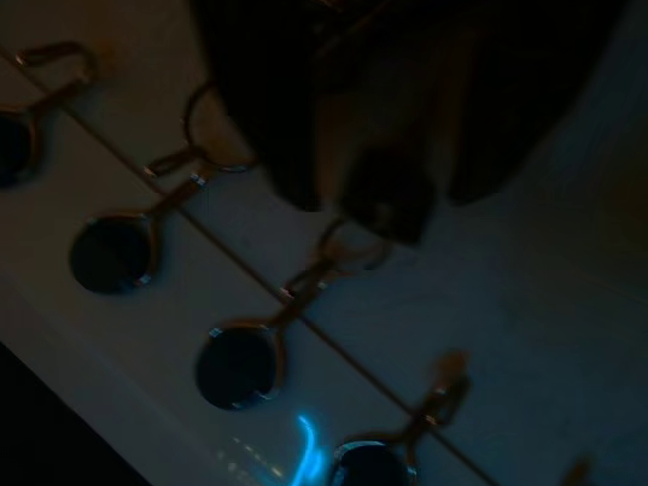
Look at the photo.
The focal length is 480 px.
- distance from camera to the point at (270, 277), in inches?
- roughly 4.8 inches
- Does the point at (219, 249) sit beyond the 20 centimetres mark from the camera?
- no
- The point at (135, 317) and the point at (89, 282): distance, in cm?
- roughly 1.4 centimetres
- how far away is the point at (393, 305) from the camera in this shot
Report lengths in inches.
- roughly 4.7 inches
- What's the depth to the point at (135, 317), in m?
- roughly 0.121 metres
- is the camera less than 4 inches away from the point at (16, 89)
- no
